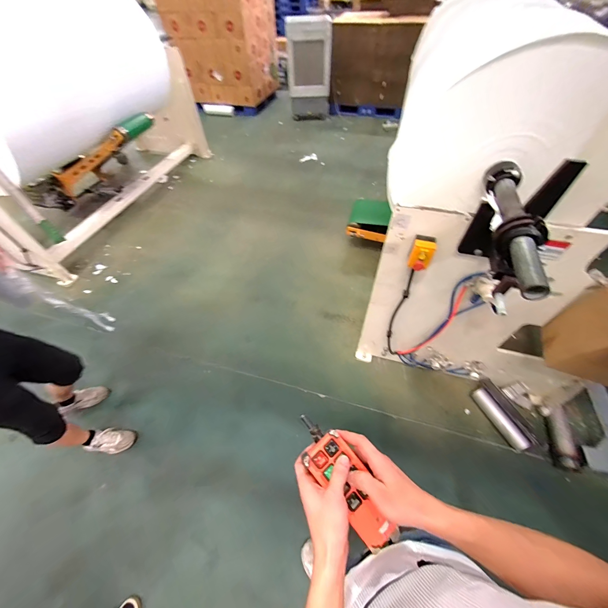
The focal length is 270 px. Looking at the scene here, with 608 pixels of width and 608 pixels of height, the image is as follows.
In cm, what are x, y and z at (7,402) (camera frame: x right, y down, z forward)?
(-116.9, 39.0, 105.7)

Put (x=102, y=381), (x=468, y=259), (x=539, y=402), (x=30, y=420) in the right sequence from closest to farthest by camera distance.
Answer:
(x=468, y=259) < (x=30, y=420) < (x=539, y=402) < (x=102, y=381)

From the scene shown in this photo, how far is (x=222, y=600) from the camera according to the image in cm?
109.3

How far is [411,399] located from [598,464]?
2.915ft

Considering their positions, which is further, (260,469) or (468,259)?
(260,469)

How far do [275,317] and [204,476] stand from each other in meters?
1.064

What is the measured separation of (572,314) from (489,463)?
0.869 m

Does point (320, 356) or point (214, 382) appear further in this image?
point (320, 356)

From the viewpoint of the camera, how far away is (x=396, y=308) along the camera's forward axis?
1317mm

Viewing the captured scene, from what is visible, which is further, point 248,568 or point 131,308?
point 131,308

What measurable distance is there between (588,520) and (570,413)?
510 millimetres

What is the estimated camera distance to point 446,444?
4.720 ft

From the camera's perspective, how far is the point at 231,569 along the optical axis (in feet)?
3.765

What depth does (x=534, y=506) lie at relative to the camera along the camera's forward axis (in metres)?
1.281

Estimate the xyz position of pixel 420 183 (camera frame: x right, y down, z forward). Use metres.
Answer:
(0.535, -0.555, 1.230)

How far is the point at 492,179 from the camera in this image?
923 millimetres

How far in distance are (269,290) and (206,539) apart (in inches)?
58.04

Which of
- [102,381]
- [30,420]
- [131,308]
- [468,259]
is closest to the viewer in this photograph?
[468,259]

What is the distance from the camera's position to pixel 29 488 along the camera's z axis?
1.333 meters

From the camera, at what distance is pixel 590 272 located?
92.5 centimetres

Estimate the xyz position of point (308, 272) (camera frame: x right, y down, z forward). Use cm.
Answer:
(3.6, -27.4, 233.0)

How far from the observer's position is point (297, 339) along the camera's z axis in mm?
1969

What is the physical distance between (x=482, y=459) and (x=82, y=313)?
2.067 meters
